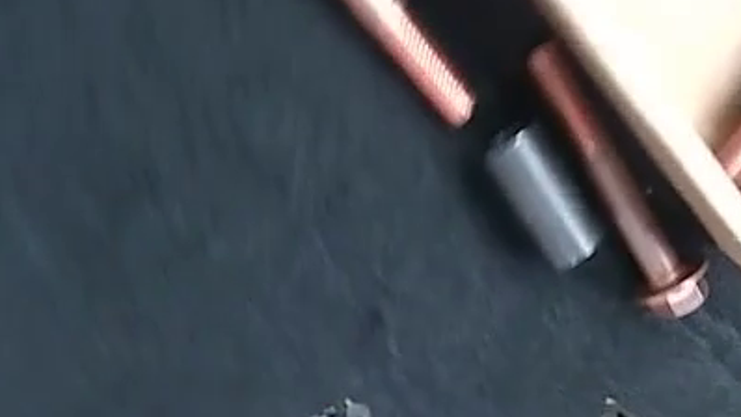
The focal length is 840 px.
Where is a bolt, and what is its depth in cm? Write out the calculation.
Location: (678, 289)
Opposite edges: (567, 64), (687, 314)
Apparent size = sqrt((687 - 567)^2 + (314 - 64)^2) = 277 px
Real size ≈ 7.5 cm
Depth = focal length * real size / apparent size = 840 * 7.5 / 277 = 22.7 cm
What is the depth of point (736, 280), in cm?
23.7
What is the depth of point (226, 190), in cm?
22.3
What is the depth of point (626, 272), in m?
0.23
